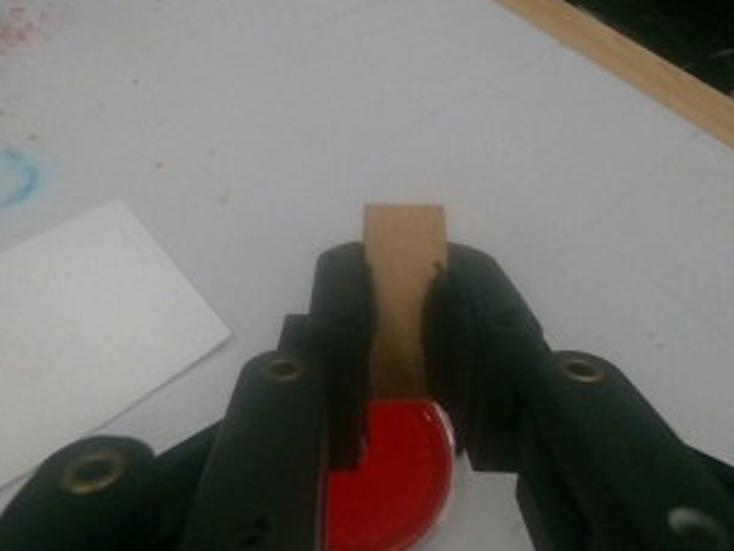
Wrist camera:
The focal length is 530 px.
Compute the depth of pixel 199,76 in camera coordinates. 33.0 cm.
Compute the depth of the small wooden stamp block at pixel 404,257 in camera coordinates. 10.8 cm.
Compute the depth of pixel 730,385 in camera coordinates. 25.2 cm.
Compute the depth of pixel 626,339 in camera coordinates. 25.8 cm.
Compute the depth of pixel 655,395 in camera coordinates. 24.3 cm.
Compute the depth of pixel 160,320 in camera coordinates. 23.0 cm.
